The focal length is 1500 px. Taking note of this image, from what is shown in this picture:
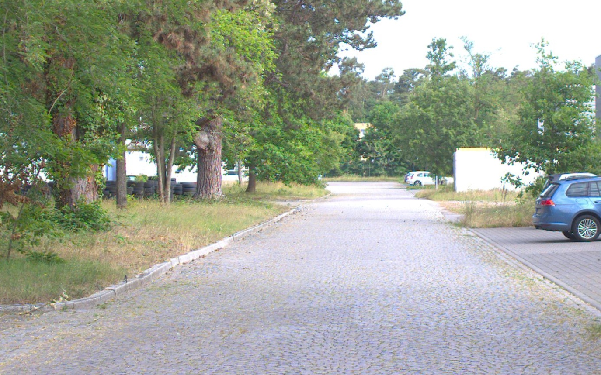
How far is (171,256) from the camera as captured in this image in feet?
84.1

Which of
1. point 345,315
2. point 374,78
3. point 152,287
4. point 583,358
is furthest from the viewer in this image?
point 374,78

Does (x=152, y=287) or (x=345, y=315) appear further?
(x=152, y=287)

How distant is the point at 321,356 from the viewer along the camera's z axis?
41.1ft

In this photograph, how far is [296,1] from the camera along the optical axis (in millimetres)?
48928

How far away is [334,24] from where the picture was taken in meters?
50.4

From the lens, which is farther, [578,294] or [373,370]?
[578,294]

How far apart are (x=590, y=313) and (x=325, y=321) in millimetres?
3798

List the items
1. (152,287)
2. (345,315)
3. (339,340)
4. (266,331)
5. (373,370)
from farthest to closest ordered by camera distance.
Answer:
(152,287), (345,315), (266,331), (339,340), (373,370)

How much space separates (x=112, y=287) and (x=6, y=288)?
2.14 m

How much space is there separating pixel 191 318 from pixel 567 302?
5.23 m

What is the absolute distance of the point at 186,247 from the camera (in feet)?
92.7

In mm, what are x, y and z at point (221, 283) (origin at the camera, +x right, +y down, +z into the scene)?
(-1134, 1374, 21576)

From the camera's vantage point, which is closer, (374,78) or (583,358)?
(583,358)

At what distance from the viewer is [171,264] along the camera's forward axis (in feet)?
80.1

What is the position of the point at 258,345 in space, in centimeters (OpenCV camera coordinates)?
(-38, 140, 1336)

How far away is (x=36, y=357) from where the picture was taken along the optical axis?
43.9 feet

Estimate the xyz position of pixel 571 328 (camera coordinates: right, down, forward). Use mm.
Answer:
(2819, 1457, 15575)

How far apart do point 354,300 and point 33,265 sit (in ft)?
15.0

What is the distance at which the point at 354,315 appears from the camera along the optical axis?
16.1 m

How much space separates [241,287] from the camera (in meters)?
20.6

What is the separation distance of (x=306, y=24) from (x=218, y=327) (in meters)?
35.9

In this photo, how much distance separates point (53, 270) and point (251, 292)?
8.67 feet
